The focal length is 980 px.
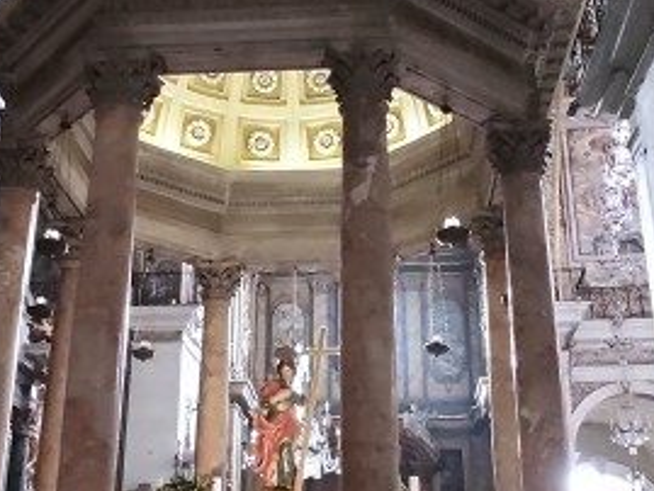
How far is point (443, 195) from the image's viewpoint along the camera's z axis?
36.9 feet

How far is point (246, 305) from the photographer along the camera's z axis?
2684 cm

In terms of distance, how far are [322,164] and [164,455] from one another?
768 cm

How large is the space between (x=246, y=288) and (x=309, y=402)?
1611 cm

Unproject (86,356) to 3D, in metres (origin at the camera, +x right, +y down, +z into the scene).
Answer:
(-1.69, 0.77, 6.84)

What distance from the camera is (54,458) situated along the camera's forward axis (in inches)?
376

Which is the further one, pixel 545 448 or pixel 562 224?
pixel 562 224

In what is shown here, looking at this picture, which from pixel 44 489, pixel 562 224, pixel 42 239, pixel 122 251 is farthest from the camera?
pixel 562 224

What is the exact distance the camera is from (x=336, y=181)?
12.4 meters

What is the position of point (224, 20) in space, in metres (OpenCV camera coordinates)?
(-0.81, -1.77, 7.67)

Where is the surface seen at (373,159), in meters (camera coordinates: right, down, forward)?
(0.34, -0.65, 7.33)

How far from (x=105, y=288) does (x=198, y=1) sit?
2.40 metres

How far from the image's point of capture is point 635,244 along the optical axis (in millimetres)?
23098

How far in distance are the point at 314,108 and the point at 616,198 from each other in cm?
1226

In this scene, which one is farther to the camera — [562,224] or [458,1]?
[562,224]

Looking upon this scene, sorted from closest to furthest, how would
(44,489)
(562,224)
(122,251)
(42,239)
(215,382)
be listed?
1. (122,251)
2. (44,489)
3. (215,382)
4. (42,239)
5. (562,224)

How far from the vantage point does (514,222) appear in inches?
325

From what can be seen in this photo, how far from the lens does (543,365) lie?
7.64 metres

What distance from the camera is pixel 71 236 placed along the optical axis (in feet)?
35.9

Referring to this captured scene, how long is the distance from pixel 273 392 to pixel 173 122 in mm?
4956

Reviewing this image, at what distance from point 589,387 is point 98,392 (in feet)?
56.7

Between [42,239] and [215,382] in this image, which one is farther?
[42,239]

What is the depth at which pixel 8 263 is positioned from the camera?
26.3 feet
